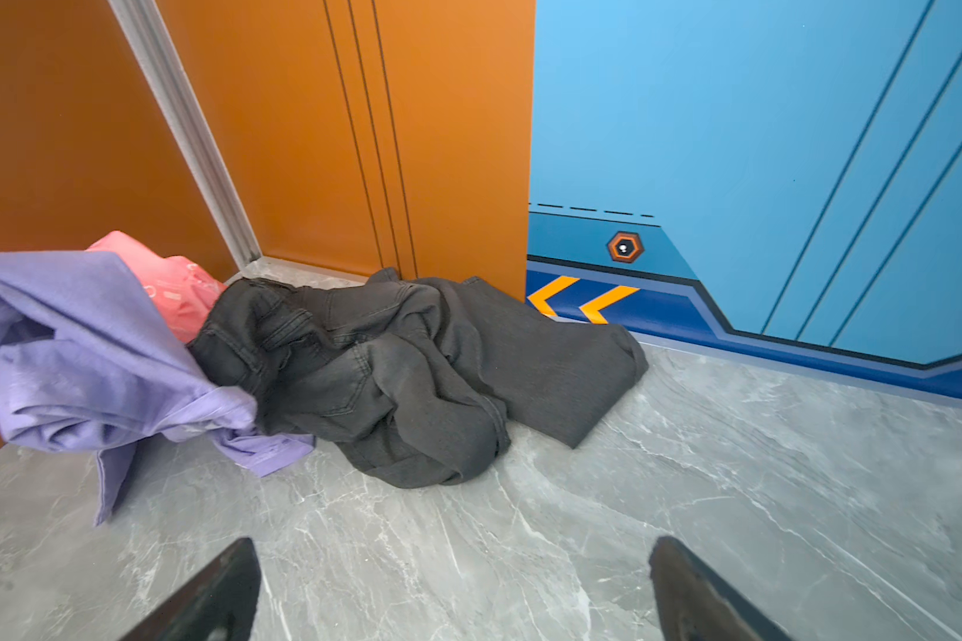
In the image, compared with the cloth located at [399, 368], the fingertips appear lower.
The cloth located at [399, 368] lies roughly 15 inches from the fingertips.
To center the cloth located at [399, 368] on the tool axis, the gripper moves 2 inches left and 6 inches down.
